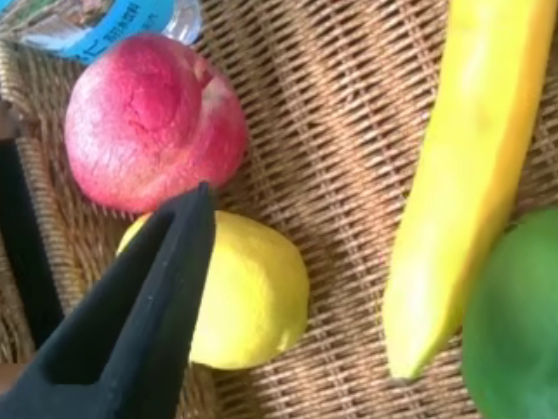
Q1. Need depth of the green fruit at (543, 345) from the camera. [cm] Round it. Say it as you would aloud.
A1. Fifteen centimetres.

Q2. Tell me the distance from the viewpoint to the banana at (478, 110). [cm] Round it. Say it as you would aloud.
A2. Eighteen centimetres.

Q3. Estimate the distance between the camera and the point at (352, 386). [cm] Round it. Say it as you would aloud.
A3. Twenty-four centimetres.

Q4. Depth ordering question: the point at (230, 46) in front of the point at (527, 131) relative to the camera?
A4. No.

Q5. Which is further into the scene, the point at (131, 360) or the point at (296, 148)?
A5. The point at (296, 148).

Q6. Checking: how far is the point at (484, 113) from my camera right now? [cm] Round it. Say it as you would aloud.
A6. Eighteen centimetres.

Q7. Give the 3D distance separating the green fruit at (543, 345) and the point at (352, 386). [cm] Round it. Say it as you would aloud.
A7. Eleven centimetres.

